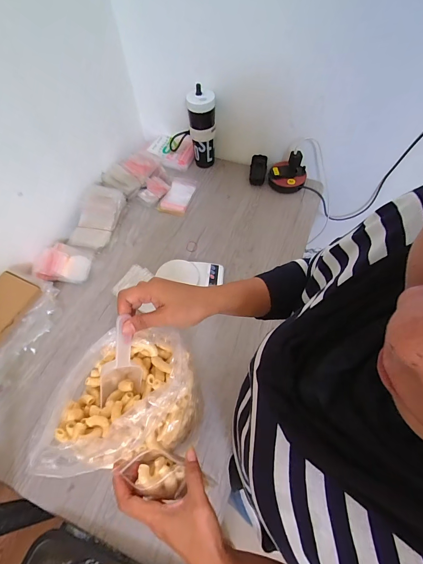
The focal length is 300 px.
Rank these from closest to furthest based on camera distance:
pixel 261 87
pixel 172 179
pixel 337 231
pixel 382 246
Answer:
pixel 382 246 < pixel 261 87 < pixel 172 179 < pixel 337 231

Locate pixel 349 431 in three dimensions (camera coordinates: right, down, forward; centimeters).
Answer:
(10.1, 11.0, 21.9)

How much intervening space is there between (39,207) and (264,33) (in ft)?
2.227

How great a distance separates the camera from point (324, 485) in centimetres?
23.2

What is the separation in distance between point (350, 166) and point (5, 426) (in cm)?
118.6

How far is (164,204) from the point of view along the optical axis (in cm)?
95.9

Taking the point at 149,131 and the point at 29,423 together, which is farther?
the point at 149,131

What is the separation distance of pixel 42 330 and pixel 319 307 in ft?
2.327

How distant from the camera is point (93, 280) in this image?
32.82 inches

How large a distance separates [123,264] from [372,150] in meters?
0.828

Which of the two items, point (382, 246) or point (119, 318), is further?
point (119, 318)

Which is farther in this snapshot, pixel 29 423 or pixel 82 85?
pixel 82 85

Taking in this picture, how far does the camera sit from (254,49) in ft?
2.400

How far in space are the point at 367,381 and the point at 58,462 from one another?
0.332m

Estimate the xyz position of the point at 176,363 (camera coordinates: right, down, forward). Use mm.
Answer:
(-44, 104, 376)

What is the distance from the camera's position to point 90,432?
0.376 metres

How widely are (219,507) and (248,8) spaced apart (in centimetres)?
97.8

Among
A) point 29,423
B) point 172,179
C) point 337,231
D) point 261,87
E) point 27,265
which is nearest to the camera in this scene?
point 29,423

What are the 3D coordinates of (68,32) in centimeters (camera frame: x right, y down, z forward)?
(-41.6, -72.6, 86.8)

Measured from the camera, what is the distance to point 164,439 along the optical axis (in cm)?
37.5

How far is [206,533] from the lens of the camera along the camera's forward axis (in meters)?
0.322

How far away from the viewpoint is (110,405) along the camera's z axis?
15.79 inches

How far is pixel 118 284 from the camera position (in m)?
0.784
